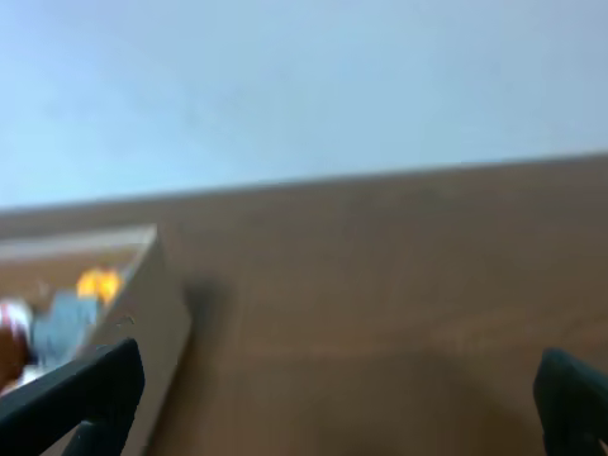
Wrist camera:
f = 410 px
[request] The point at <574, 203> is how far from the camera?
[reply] 17.8 inches
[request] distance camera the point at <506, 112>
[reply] 21.1 inches
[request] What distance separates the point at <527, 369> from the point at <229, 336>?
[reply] 9.3 inches
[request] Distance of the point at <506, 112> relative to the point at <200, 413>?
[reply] 20.1 inches
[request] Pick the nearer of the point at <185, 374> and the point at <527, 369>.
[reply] the point at <527, 369>
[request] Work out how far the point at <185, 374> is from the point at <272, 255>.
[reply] 6.5 inches
